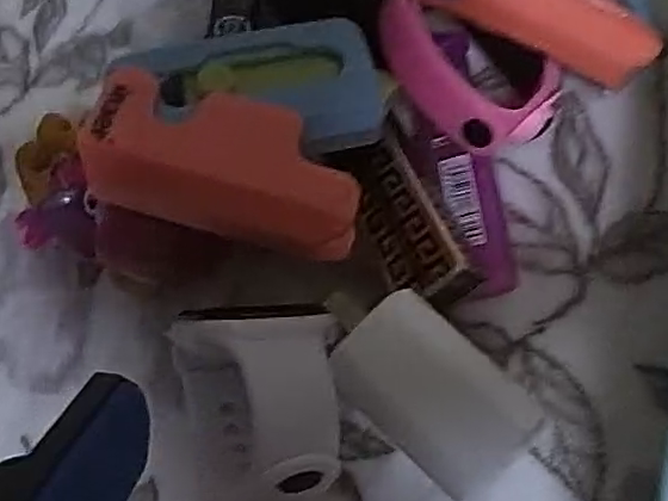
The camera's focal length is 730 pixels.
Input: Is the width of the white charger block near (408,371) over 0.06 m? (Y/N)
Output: N.
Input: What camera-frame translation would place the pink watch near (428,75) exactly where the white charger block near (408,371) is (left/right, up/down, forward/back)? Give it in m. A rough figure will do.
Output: left 0.00, down 0.07 and back 0.04
